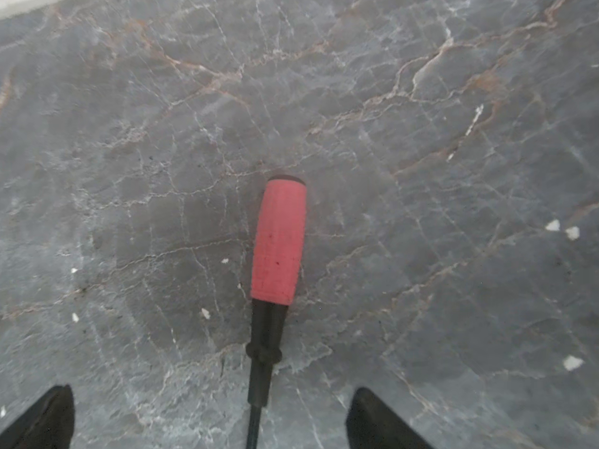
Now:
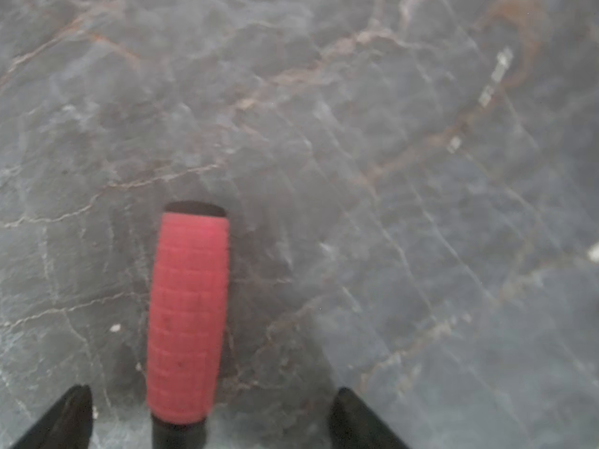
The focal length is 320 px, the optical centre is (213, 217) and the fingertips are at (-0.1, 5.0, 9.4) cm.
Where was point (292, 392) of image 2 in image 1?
[344, 307]
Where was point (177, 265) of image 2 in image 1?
[278, 206]
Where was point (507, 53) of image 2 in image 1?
[482, 107]
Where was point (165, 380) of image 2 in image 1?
[267, 273]
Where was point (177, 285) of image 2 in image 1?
[278, 218]
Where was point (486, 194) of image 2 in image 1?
[472, 187]
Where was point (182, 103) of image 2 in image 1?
[274, 129]
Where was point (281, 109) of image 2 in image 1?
[337, 134]
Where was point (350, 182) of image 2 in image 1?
[381, 177]
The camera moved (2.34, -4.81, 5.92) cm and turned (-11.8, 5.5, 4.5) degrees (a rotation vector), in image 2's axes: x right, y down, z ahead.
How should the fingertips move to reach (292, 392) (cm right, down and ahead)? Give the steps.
Same point in image 1: (344, 307)
Lens distortion: small
Corrected for the turn = (344, 307) rotated by (11.8, -5.5, -4.5) degrees = (310, 228)
Disparity in y = 228 − 392 = -164 px
Pixels from centre = 228 − 217 = 11 px
Depth = (focal length × move down − pixels from centre × move ahead) / disparity = (320 × (-4.81) − 11 × 5.92) / (-164) = (-1539.2 − 65.12) / (-164) = -1604.32 / (-164) = 9.8 cm
Right of the camera ≈ 2.4 cm
Down from the camera ≈ 5.0 cm
Offset = (right, down, depth) − fingertips = (2.4, 5.0, 9.8) − (-0.1, 5.0, 9.4) = (2.5, 0.0, 0.4) cm
Between the fingers? maybe
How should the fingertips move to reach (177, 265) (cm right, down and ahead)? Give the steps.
Same point in image 1: (278, 206)
Lens distortion: small
Corrected for the turn = (278, 206) rotated by (11.8, -5.5, -4.5) degrees = (244, 135)
Disparity in y = 135 − 265 = -130 px
Pixels from centre = 135 − 217 = -82 px
Depth = (focal length × move down − pixels from centre × move ahead) / disparity = (320 × (-4.81) − (-82) × 5.92) / (-130) = (-1539.2 − (-485.44)) / (-130) = -1053.76 / (-130) = 8.1 cm
Right of the camera = (x − centre x) × depth / focal length = (177 − 213) × 8.1 / 320 = -0.9 cm
Down from the camera = (y − centre y) × depth / focal length = (265 − 217) × 8.1 / 320 = 1.2 cm
Offset = (right, down, depth) − fingertips = (-0.9, 1.2, 8.1) − (-0.1, 5.0, 9.4) = (-0.8, -3.8, -1.3) cm
Between the fingers? no
